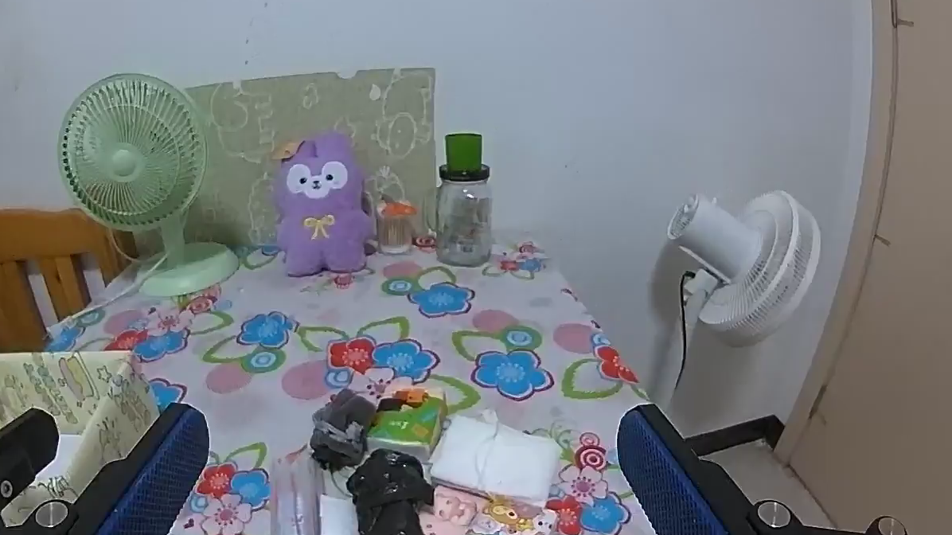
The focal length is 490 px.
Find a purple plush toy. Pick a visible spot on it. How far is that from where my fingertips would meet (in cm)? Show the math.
Where the fingertips would meet: pixel (417, 403), depth ≈ 12.9 cm
Purple plush toy: pixel (323, 208), depth ≈ 68.7 cm
Ahead = object depth − fingertip depth = 68.7 − 12.9 = 55.8 cm
Right of the fingertips ≈ -12.8 cm
Down from the fingertips ≈ -12.0 cm
Straight-line distance = √(ahead² + right² + down²) = √(55.8² + (-12.8)² + (-12.0)²) = 58.5 cm
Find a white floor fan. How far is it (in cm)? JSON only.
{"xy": [753, 264], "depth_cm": 66.8}
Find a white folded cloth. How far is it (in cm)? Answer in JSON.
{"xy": [497, 460], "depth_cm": 33.2}
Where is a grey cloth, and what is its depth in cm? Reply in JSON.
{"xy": [340, 426], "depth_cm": 35.5}
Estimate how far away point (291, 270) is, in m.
0.699
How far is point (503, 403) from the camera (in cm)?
43.0
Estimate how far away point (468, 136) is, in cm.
65.6
